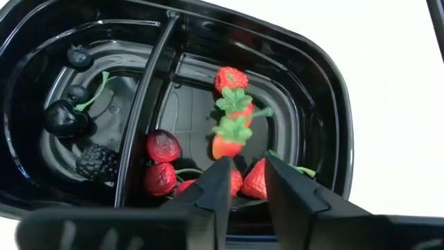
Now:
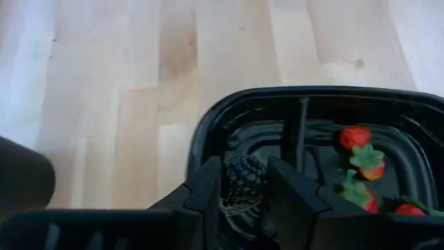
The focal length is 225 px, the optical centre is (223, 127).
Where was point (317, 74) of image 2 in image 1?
hidden
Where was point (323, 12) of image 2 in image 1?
out of view
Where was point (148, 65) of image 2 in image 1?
out of view
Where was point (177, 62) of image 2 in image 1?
out of view
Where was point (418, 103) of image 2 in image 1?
[292, 45]
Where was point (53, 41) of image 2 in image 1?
out of view
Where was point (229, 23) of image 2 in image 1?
out of view
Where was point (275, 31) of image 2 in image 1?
out of view
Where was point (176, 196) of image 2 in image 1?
on the gripper
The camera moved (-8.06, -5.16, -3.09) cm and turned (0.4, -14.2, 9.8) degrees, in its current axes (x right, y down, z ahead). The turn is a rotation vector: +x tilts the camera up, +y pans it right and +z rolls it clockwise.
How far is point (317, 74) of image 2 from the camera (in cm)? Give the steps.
Same point in image 1: hidden, so can't triangulate
Estimated depth ≈ 24.7 cm
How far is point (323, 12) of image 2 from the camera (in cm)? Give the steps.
Same point in image 1: out of view, so can't triangulate
Estimated depth ≈ 26.9 cm
